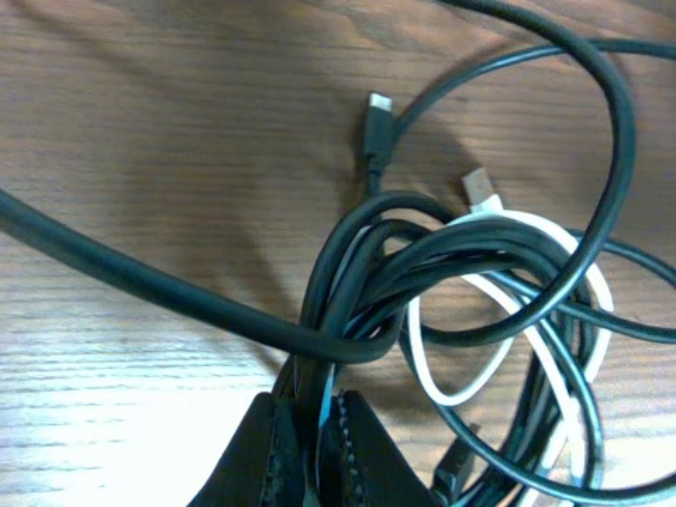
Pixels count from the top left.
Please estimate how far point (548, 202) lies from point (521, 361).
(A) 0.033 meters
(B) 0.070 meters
(B)

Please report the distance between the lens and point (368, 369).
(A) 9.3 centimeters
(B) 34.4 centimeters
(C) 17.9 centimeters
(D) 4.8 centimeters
(C)

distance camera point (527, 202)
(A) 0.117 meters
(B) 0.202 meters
(B)

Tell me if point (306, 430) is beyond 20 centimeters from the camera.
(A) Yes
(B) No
(B)

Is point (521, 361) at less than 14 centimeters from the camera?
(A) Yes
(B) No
(B)

